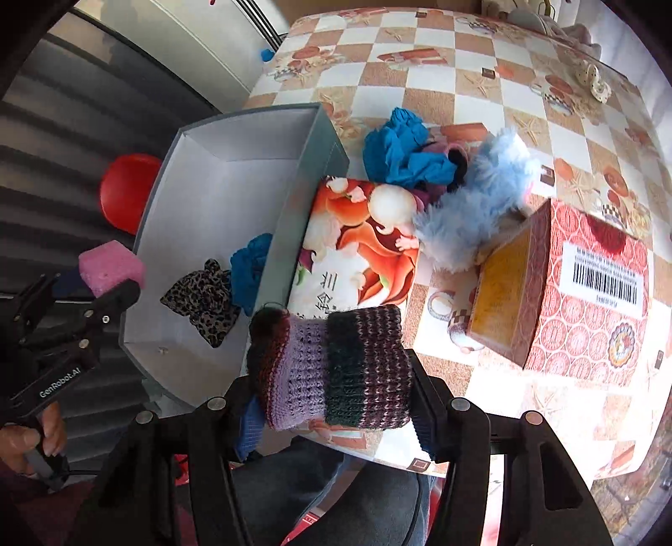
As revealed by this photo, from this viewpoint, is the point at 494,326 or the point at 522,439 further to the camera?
the point at 494,326

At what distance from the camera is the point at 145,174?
2.079 feet

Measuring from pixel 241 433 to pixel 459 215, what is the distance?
18.5 cm

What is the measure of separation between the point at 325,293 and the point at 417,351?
10.8cm

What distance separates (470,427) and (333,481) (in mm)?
385

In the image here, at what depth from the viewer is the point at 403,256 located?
18.3 cm

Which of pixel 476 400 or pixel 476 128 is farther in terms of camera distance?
pixel 476 128

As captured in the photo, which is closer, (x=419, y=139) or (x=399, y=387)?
(x=399, y=387)

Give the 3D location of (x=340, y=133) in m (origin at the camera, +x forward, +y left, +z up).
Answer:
(0.278, -0.002, 0.187)

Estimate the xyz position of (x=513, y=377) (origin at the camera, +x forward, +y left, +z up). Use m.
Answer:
(0.201, -0.171, -0.088)

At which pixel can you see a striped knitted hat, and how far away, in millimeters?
(336,370), 96 millimeters

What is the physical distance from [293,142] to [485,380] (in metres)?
0.317

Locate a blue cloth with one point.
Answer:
(402,151)

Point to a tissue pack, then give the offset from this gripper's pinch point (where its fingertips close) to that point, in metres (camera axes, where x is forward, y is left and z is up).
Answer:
[357,243], offset (0.062, -0.013, 0.069)

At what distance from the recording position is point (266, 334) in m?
0.100

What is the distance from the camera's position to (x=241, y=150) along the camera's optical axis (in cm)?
28.8

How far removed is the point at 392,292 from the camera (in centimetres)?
18.3

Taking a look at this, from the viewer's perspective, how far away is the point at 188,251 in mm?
317

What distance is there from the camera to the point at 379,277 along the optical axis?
185mm

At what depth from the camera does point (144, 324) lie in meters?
0.264

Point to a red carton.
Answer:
(588, 294)

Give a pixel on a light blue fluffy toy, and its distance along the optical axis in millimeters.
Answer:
(474, 201), 167 millimeters
